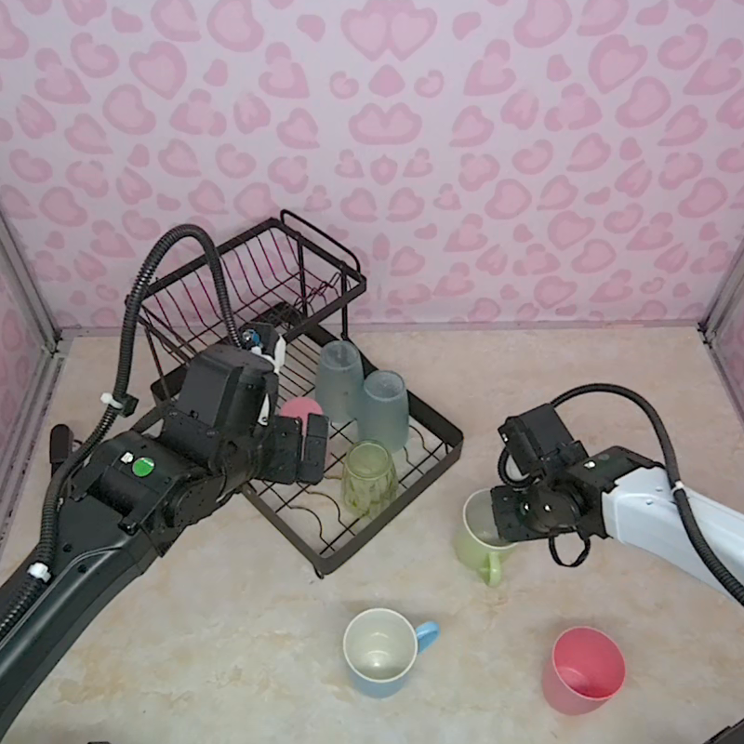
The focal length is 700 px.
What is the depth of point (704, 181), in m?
1.047
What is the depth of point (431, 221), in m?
1.106
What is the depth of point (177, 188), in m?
1.051
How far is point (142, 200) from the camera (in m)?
1.063
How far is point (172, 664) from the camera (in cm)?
86.7
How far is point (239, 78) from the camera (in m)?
0.929
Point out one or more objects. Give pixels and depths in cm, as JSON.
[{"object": "blue mug white inside", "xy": [381, 645], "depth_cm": 85.6}, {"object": "green transparent cup", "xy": [370, 472], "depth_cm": 91.9}, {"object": "pink cup", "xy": [585, 670], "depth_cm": 84.8}]
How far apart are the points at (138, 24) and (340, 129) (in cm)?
29.3
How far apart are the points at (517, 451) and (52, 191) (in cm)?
78.3
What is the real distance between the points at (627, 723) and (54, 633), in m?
0.684
